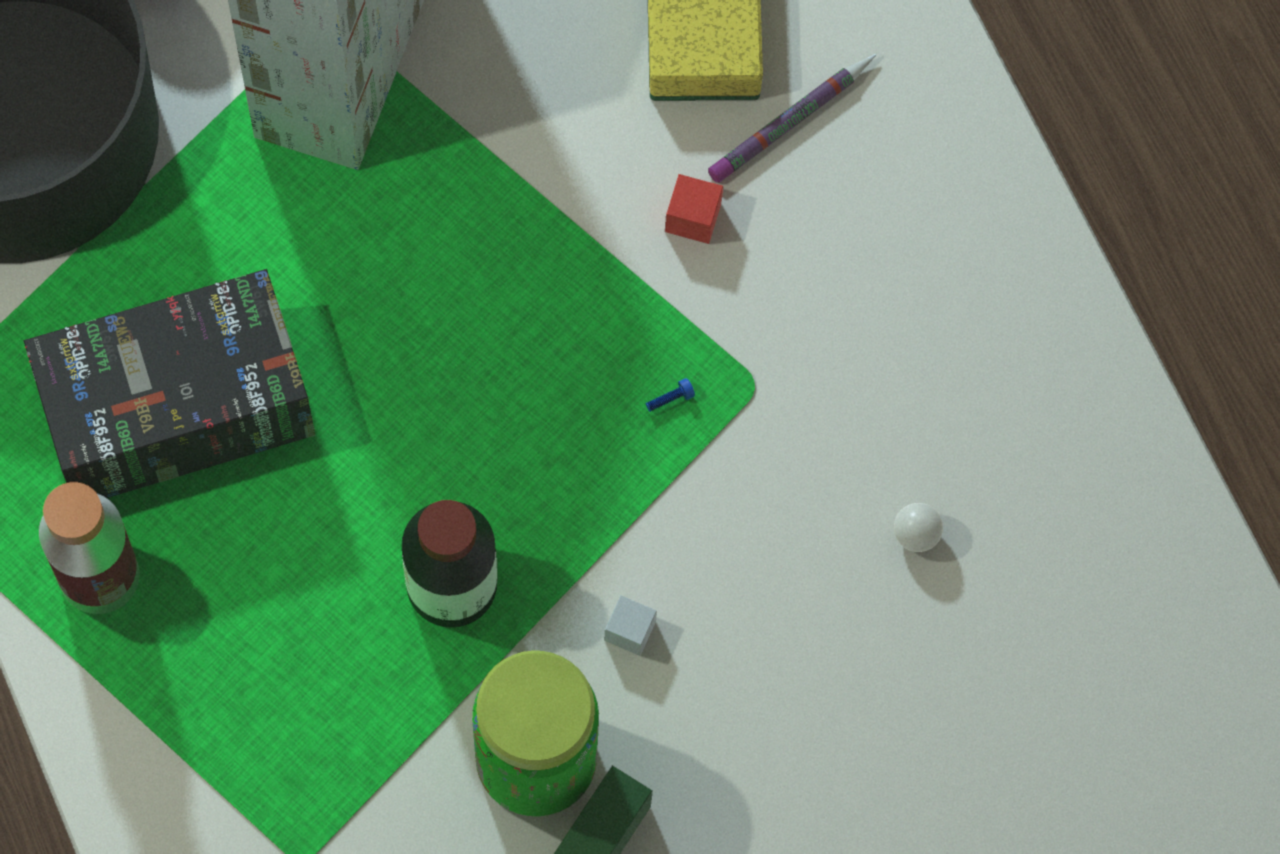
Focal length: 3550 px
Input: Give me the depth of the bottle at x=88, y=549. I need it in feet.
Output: 6.1
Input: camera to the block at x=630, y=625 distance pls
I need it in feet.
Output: 6.3
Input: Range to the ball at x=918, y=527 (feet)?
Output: 6.4
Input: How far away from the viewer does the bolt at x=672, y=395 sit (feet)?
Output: 6.5
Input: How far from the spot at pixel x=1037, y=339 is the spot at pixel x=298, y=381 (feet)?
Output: 1.4
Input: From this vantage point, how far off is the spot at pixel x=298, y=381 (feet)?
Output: 6.3
